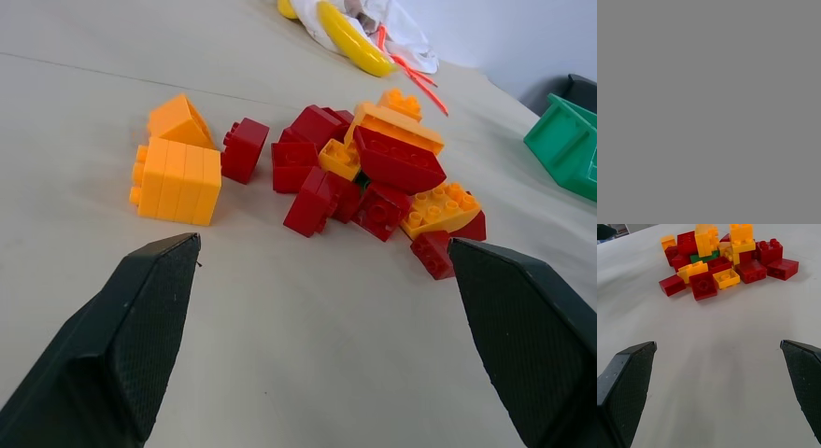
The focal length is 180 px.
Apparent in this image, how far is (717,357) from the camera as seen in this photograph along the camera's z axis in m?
0.169

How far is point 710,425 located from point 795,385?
0.066m

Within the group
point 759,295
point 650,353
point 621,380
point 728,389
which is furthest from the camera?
point 759,295

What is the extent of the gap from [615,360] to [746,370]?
0.352 ft

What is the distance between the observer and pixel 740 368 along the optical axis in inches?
6.11

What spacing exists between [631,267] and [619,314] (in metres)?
0.180

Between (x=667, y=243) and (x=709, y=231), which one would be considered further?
(x=667, y=243)

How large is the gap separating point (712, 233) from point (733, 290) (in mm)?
88

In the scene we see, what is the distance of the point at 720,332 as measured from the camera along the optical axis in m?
0.192

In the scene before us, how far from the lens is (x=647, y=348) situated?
9.2 centimetres

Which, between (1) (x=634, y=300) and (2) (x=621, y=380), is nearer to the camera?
(2) (x=621, y=380)

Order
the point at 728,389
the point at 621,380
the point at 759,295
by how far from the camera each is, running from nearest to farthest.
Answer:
1. the point at 621,380
2. the point at 728,389
3. the point at 759,295

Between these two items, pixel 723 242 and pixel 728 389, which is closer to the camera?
pixel 728 389

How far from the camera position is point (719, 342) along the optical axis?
0.182 meters

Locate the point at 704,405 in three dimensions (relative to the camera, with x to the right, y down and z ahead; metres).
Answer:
(-0.003, 0.051, 0.137)

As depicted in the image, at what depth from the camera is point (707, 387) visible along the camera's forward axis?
0.483ft

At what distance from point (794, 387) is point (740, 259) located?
0.731 feet

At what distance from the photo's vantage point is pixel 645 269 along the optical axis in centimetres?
36.2

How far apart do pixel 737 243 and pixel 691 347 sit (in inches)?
6.41

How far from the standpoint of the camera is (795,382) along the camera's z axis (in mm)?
88

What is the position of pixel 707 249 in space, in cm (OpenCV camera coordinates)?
(-0.2, -12.5, 26.5)

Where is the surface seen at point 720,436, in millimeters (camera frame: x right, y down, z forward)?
(7, 65, 118)

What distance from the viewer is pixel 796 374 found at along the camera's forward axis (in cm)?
8.7
